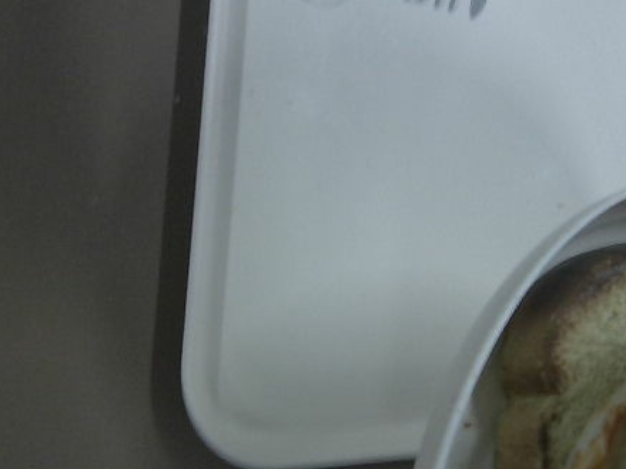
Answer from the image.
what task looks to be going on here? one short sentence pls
It looks like food is being served or handled in a round dish on a tray.

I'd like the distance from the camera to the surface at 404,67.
25.5 centimeters

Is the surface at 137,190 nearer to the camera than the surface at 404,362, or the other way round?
the surface at 137,190

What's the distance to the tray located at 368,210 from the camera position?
24.9 centimeters

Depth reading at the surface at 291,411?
23.7 centimeters

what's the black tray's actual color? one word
White

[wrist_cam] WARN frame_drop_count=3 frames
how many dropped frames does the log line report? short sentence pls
The log reports 3 dropped frames.

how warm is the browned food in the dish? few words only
Can't tell from a photo.

